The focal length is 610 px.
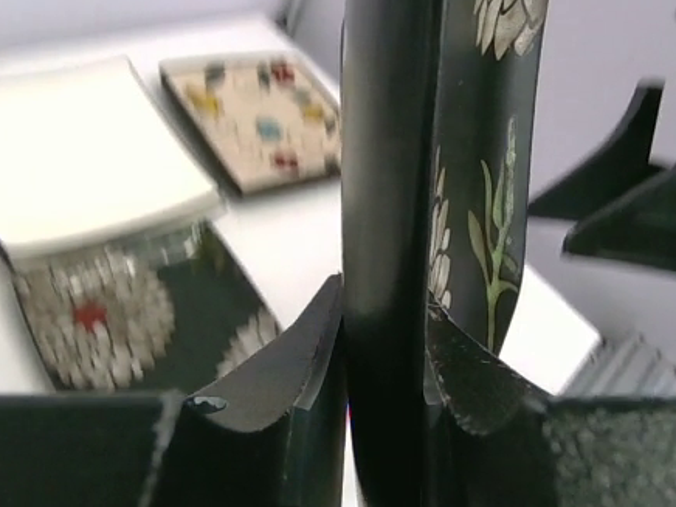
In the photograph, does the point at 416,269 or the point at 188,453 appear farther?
the point at 416,269

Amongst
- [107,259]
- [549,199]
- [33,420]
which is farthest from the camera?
[107,259]

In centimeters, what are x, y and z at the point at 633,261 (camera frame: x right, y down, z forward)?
(15.2, 0.4, 30.2)

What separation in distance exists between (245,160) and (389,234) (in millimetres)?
644

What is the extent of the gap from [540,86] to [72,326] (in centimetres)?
61.2

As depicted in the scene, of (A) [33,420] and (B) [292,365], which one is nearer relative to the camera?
(A) [33,420]

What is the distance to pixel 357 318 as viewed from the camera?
0.325ft

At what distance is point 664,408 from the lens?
1.30 inches

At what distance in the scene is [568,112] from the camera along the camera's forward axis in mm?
759

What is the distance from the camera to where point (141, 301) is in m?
0.569

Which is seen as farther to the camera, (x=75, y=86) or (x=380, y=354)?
(x=75, y=86)

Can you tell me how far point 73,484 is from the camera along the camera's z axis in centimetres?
3.3

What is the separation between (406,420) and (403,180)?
0.039 metres

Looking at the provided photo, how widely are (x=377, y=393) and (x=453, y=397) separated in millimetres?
25

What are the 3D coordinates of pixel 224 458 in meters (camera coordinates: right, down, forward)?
(-0.008, 0.015, 0.045)

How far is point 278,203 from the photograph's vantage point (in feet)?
2.354

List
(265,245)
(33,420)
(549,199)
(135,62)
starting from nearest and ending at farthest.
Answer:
(33,420) < (549,199) < (265,245) < (135,62)

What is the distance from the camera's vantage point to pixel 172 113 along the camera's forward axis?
74.2 cm

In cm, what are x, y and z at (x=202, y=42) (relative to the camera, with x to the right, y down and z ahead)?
(-19.2, -30.0, 86.4)

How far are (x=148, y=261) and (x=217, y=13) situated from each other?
478mm

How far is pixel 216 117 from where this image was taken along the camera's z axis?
2.439 ft

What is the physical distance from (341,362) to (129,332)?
48.4 cm

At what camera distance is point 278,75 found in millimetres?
841
